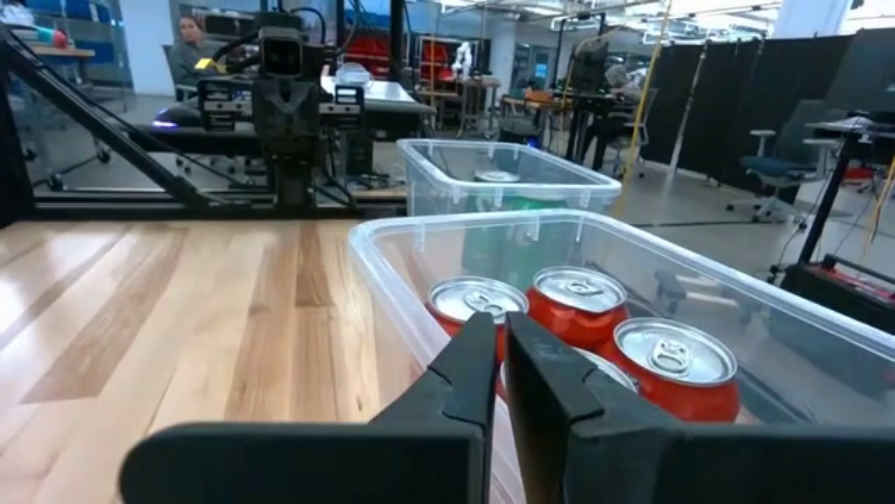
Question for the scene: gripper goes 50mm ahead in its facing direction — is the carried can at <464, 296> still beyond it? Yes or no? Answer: yes
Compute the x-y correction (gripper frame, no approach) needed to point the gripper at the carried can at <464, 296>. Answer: left: 4mm and down: 50mm
